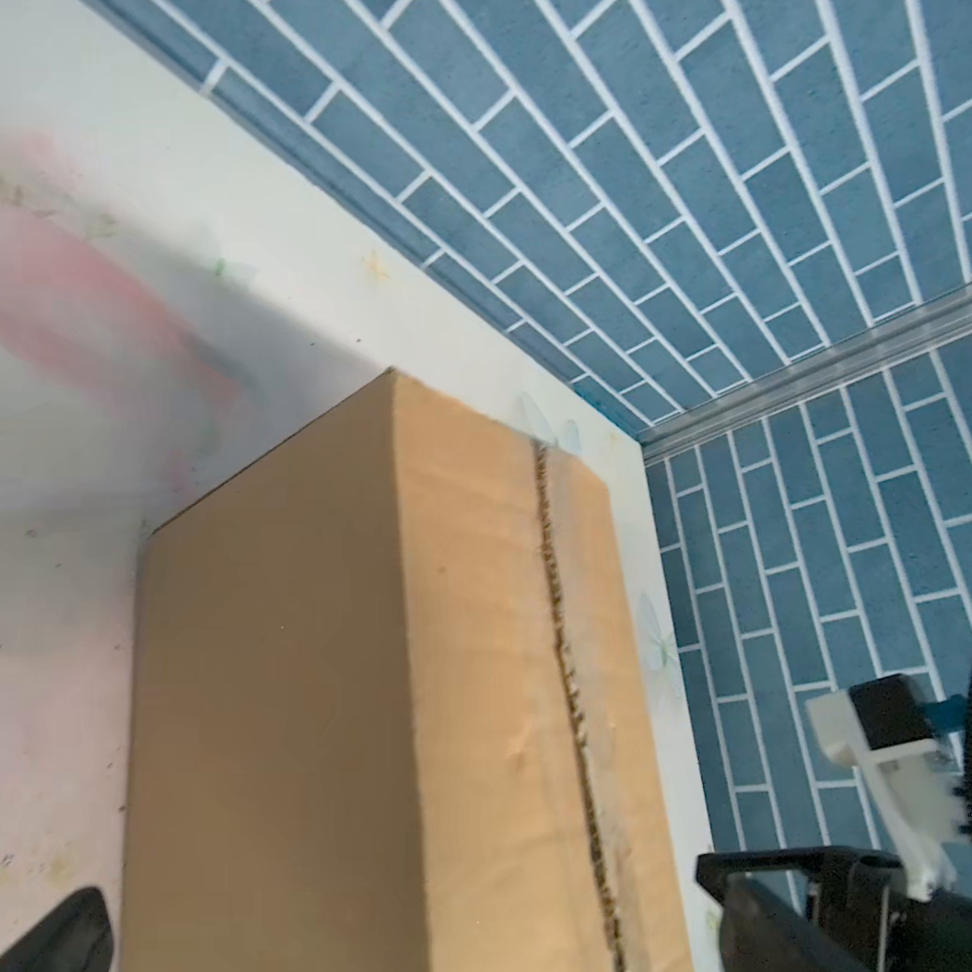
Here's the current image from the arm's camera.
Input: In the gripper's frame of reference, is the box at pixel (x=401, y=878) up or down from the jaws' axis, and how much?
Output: down: 3.8 centimetres
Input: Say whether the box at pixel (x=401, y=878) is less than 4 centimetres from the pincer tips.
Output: no
